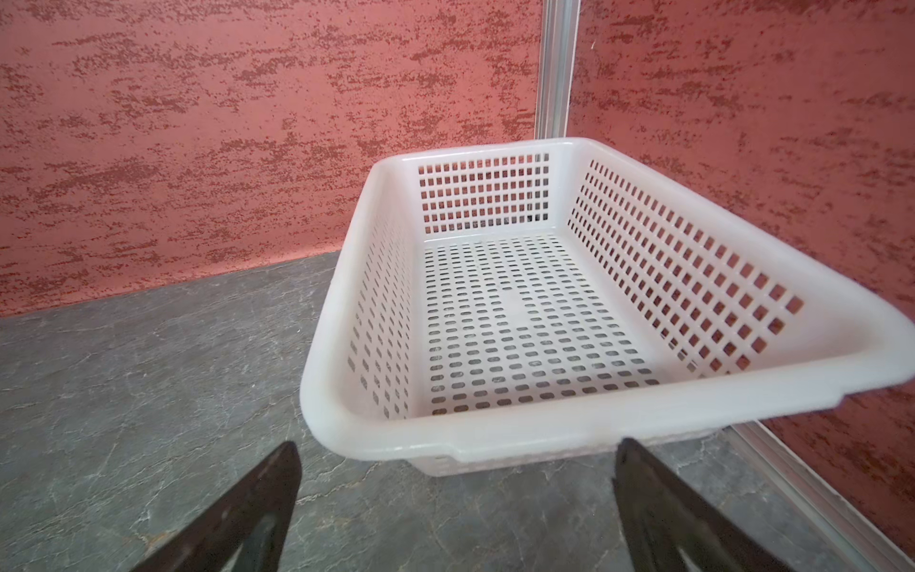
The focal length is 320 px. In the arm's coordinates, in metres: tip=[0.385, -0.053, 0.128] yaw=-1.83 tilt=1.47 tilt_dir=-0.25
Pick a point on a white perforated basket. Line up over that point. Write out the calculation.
White perforated basket: at (494, 435)
Going straight down, the gripper lands: below the picture
Error right in the picture ≈ 0.015 m
Error up in the picture ≈ 0.014 m
Picture right, in the arm's axes = (cos(yaw), sin(yaw)) = (cos(-1.83), sin(-1.83)) = (-0.256, -0.967)
Picture up, in the arm's axes = (-sin(yaw), cos(yaw)) = (0.967, -0.256)
Move = error right · picture right + error up · picture up = 0.015 · (-0.256, -0.967) + 0.014 · (0.967, -0.256) = (0.010, -0.018) m
Target = tip + move = (0.385, -0.053) + (0.010, -0.018) = (0.395, -0.071) m
Distance to move = √(0.010² + (-0.018)²) = 0.021 m
Lined up before the move (within 0.02 m)? 0.021 ≥ 0.02, so no
